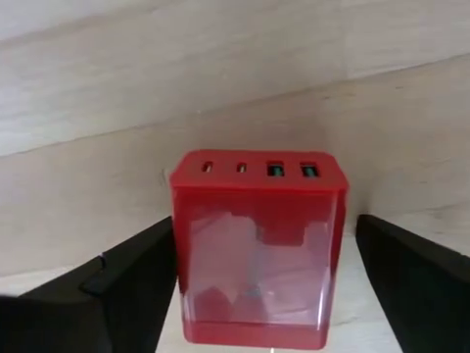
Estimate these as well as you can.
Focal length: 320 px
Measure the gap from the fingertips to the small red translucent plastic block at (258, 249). My estimate: 0.028 m.
